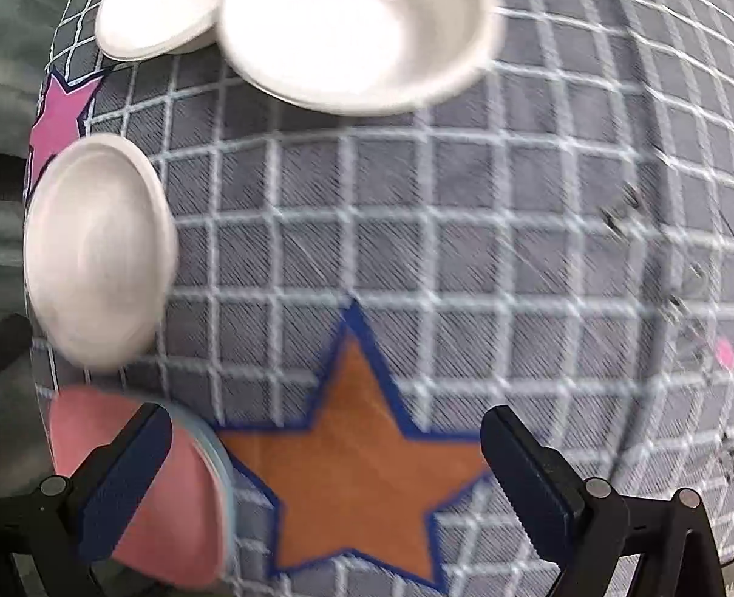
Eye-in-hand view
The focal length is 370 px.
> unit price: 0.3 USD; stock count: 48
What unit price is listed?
The listed unit price is 0.3 USD.
> how far away is the point at x=185, y=317 from the camera in this shot
Round it.
approximately 0.22 metres
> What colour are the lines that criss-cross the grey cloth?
White
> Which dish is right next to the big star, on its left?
The pinkish-red dish with a pale blue edge is next to the big star.
> Where along the depth axis is the point at x=505, y=61, counting from the camera? Round it.
approximately 0.18 metres
> Is it more than 0.5 metres from the camera to the point at x=328, y=417?
no
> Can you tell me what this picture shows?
A gripper's two dark fingers reach over a checked cloth with star shapes on it, with several pale bowl-like dishes and a pinkish-red dish along the left and top.
> Compute the depth of the orange star @ x=356, y=467 in camera coordinates. Round it.
approximately 0.21 metres
